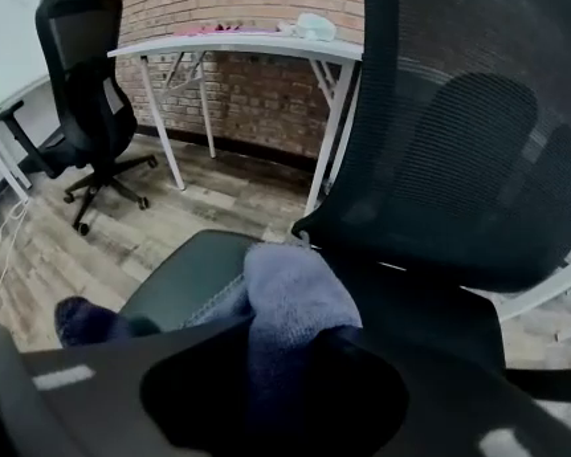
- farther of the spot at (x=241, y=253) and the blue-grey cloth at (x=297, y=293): The spot at (x=241, y=253).
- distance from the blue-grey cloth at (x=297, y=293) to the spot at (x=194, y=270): 0.073 m.
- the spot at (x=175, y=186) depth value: 1.050 m.
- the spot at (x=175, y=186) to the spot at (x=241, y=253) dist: 1.121 m.
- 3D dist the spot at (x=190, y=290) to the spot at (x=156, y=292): 0.022 m.
